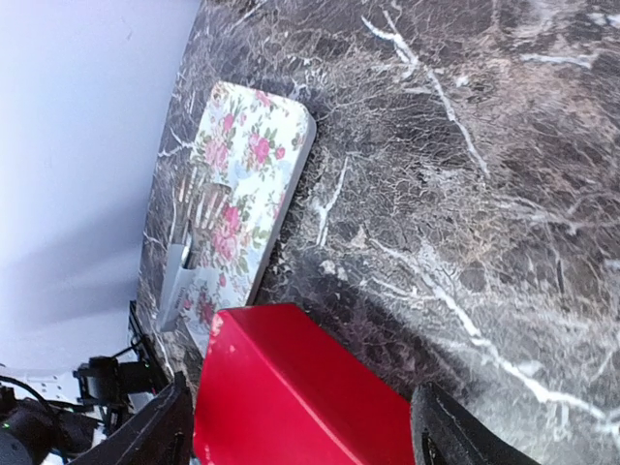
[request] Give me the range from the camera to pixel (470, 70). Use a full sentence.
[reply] The camera is separated from pixel (470, 70) by 16.6 cm.
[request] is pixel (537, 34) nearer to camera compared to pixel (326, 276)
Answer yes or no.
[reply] Yes.
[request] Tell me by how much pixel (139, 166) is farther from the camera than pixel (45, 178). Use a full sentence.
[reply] The camera's distance to pixel (139, 166) is greater than its distance to pixel (45, 178) by 11.3 cm.
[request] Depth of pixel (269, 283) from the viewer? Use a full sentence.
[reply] Pixel (269, 283) has a depth from the camera of 29.9 cm.
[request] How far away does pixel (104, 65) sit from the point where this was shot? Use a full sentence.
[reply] The camera sees pixel (104, 65) at a depth of 50.6 cm.
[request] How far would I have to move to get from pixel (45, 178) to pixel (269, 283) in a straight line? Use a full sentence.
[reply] Going straight from pixel (45, 178) to pixel (269, 283) covers 52.6 cm.
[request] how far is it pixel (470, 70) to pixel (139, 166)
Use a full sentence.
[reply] The vector from pixel (470, 70) to pixel (139, 166) has a length of 62.3 cm.
